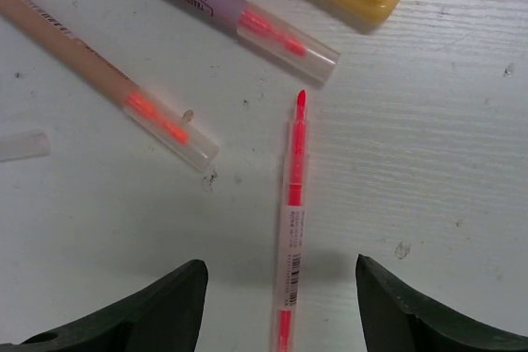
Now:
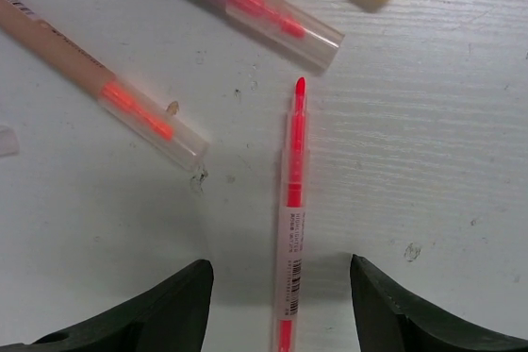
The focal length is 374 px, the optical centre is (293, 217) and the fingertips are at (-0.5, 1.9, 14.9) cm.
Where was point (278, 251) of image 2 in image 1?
[280, 246]
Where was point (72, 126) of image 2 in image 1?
[98, 131]
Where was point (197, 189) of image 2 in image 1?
[207, 188]
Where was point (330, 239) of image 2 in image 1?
[327, 236]
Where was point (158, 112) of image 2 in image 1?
[175, 119]
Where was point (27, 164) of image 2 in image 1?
[57, 164]
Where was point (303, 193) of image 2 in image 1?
[302, 194]
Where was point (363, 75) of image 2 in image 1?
[357, 88]
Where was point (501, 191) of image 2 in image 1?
[483, 195]
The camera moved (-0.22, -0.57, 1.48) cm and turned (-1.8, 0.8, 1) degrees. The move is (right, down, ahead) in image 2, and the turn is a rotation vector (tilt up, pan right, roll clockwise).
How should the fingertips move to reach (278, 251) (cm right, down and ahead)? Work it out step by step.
Match in image 1: (280, 246)
Lens distortion: small
With the camera's turn undone = (280, 246) rotated by (1.8, -0.8, -1) degrees = (275, 234)
Shift in y = 234 - 251 = -17 px
Pixels from centre = 234 - 217 = 17 px
Depth = (focal length × move down - pixels from centre × move ahead) / shift = (374 × (-0.57) - 17 × 1.48) / (-17) = (-213.18 - 25.16) / (-17) = -238.34 / (-17) = 14.0 cm
Right of the camera = (x - centre x) × depth / focal length = (278 - 293) × 14.0 / 374 = -0.6 cm
Down from the camera = (y - centre y) × depth / focal length = (251 - 217) × 14.0 / 374 = 1.3 cm
Offset = (right, down, depth) - fingertips = (-0.6, 1.3, 14.0) - (-0.5, 1.9, 14.9) = (-0.1, -0.6, -0.9) cm
Is that point where the fingertips would close? maybe
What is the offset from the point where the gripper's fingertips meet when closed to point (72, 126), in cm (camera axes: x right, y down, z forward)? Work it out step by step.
Match in image 1: (98, 131)
Lens distortion: small
With the camera's turn undone = (98, 131) rotated by (1.8, -0.8, -1) degrees = (88, 121)
Shift in x = 88 - 72 = 16 px
Pixels from centre = 88 - 293 = -205 px
Depth = (focal length × move right - pixels from centre × move ahead) / shift = (374 × (-0.22) - (-205) × 1.48) / 16 = (-82.28 - (-303.4)) / 16 = 221.12 / 16 = 13.8 cm
Right of the camera ≈ -8.3 cm
Down from the camera ≈ -3.4 cm
Offset = (right, down, depth) - fingertips = (-8.3, -3.4, 13.8) - (-0.5, 1.9, 14.9) = (-7.8, -5.3, -1.1) cm
Is that point where the fingertips would close? no
